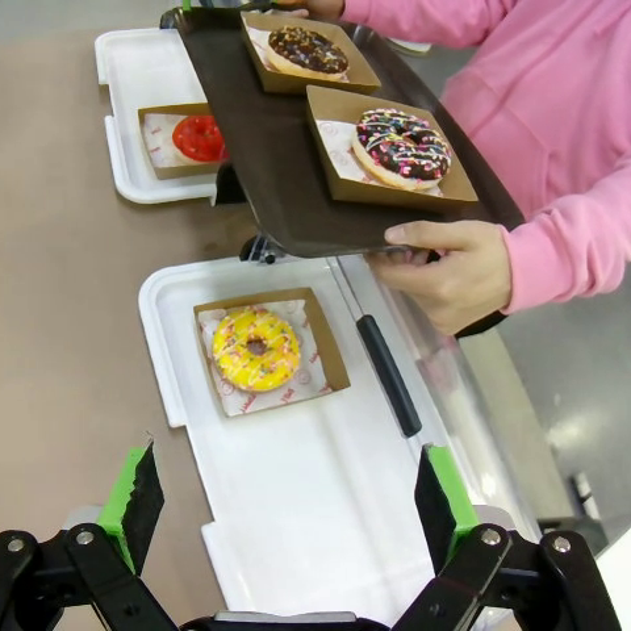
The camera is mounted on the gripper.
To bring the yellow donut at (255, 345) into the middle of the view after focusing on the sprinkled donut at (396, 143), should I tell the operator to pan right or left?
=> left
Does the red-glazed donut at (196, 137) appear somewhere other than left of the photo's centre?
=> no
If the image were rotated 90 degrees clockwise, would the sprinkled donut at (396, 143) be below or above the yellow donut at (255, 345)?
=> below
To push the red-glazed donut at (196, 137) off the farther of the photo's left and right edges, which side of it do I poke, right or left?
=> left
